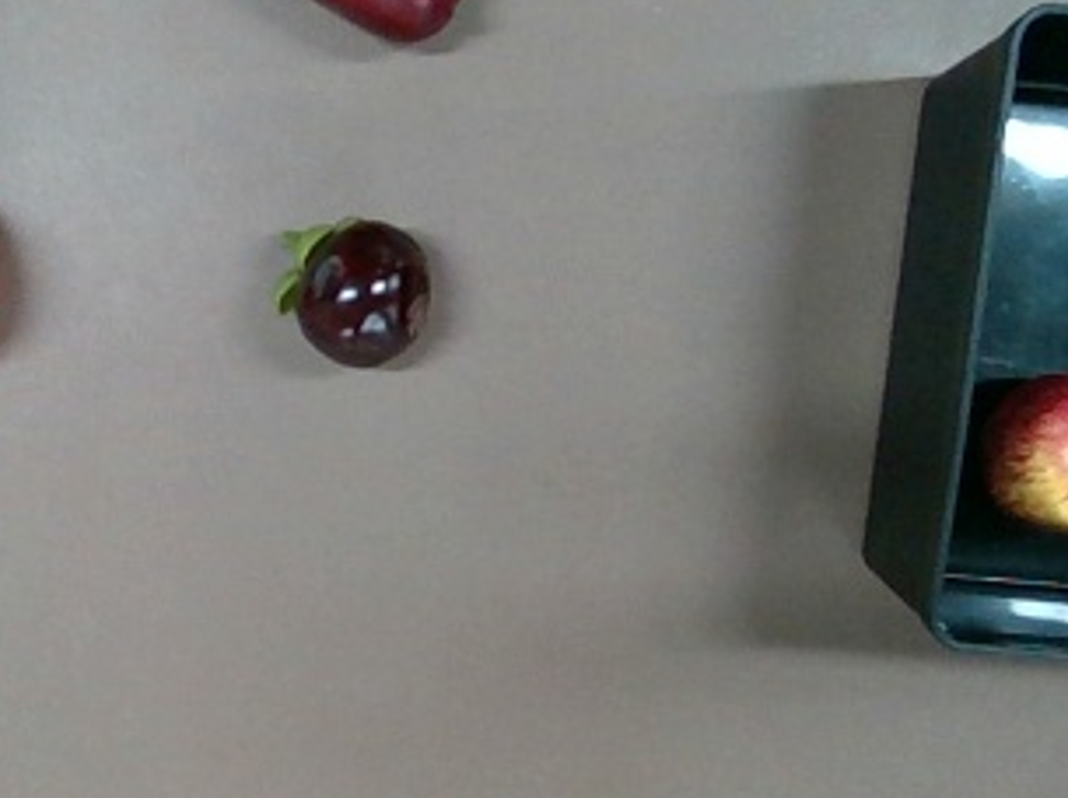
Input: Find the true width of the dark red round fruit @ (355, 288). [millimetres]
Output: 64
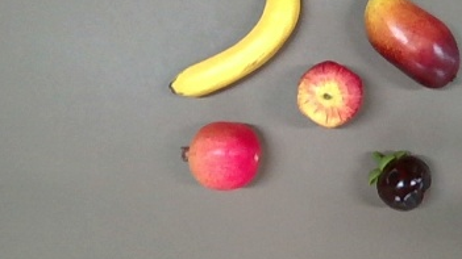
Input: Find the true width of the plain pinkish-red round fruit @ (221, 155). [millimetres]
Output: 87
